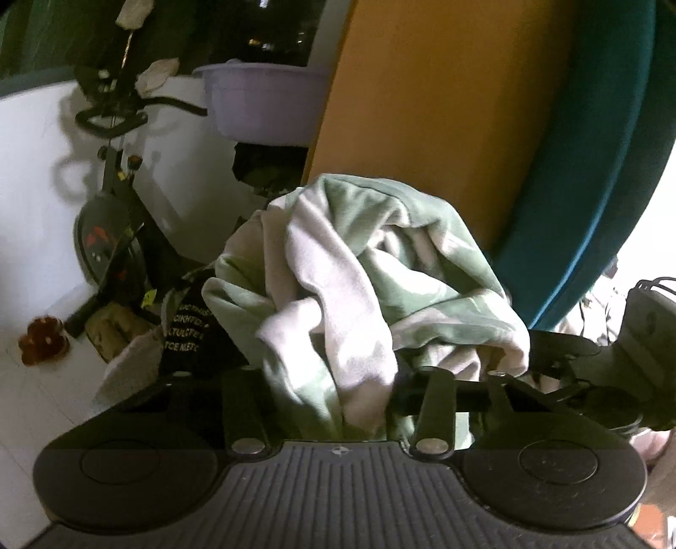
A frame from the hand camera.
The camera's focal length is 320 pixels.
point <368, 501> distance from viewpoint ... 4.8 cm
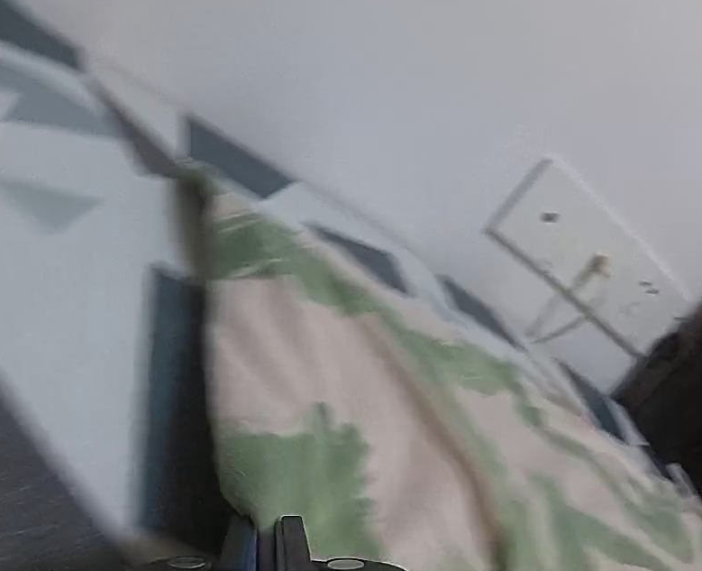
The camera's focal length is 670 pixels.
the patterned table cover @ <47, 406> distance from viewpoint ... 16.7 cm
